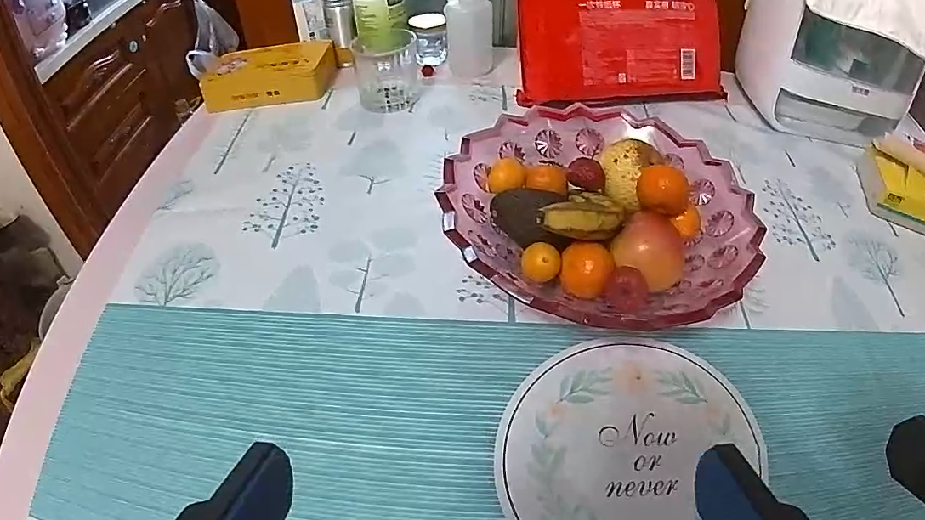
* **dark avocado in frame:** yep
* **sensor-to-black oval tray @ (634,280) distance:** not in view
